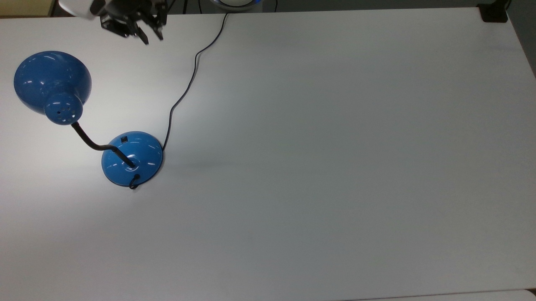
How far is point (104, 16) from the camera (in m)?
0.70
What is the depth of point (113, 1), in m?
0.63
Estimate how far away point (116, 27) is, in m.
0.72
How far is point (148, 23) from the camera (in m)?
0.73
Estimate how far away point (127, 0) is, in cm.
63.8
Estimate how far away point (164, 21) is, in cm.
73.9
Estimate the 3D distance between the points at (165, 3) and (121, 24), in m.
0.11
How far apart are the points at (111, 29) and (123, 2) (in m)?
0.10
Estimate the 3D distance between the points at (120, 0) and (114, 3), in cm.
1.2
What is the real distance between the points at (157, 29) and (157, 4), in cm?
6.9
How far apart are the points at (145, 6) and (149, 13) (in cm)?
3.9
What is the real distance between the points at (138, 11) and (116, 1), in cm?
6.0
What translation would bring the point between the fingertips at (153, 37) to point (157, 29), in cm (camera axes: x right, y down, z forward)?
1.8, -0.7, -3.0
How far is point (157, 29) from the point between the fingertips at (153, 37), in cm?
3.5
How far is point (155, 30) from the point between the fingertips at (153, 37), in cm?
3.7
